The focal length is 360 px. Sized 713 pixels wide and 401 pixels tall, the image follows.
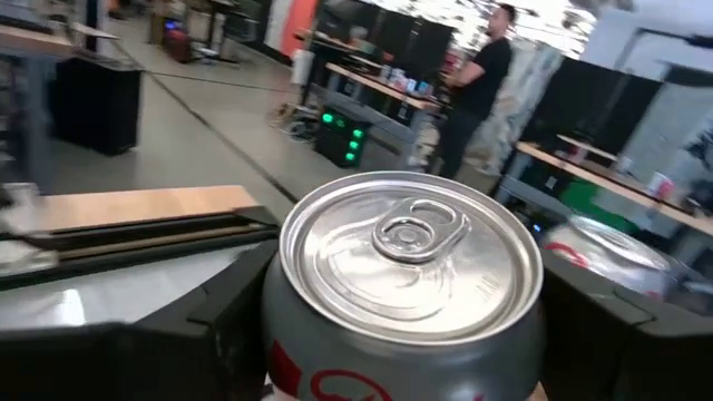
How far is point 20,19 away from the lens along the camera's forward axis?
127.1cm

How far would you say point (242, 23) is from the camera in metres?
5.69

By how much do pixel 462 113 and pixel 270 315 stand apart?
126.11 inches

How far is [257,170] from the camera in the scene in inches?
115.01

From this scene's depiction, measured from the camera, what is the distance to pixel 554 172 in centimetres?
234.3

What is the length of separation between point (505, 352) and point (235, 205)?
2.052 ft

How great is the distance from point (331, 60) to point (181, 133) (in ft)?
5.95

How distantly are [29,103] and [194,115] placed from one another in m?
2.49

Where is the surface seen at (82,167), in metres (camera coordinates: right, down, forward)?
(-1.659, -0.198, 2.173)

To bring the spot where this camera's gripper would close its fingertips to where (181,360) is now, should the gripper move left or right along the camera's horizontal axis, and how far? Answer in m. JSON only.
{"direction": "left", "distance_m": 0.037}

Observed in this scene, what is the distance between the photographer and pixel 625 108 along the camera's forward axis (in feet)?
7.51

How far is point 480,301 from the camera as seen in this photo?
2.93 inches

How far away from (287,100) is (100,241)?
478.7cm

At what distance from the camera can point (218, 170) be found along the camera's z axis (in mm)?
2710

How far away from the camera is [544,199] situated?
240.9cm

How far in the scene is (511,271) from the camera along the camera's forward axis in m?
0.08

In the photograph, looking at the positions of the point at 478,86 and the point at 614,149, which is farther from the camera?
the point at 478,86

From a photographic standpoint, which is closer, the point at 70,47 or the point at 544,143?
the point at 70,47

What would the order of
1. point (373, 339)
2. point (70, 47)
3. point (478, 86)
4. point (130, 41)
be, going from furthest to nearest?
point (130, 41)
point (478, 86)
point (70, 47)
point (373, 339)

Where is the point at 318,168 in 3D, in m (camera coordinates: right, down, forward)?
(-0.351, -0.295, 3.387)

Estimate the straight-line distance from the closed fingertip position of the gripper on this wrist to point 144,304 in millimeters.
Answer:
394

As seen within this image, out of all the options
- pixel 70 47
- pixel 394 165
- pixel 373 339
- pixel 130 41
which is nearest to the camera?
pixel 373 339

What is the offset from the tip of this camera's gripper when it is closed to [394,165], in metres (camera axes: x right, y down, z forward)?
(0.402, -0.384, 3.689)

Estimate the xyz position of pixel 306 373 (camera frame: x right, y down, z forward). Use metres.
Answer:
(-0.010, 0.035, 0.072)

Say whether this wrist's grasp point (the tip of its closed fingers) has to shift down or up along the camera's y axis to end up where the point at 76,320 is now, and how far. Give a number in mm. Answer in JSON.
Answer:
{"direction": "down", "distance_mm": 102}

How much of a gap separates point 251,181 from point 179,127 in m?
1.06

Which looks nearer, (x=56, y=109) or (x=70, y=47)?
(x=70, y=47)
